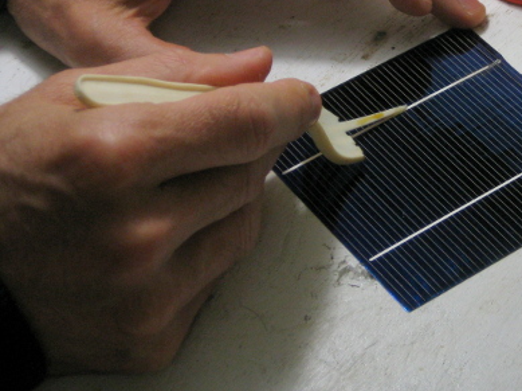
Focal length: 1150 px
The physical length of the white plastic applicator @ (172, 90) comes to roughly 12.3 cm.
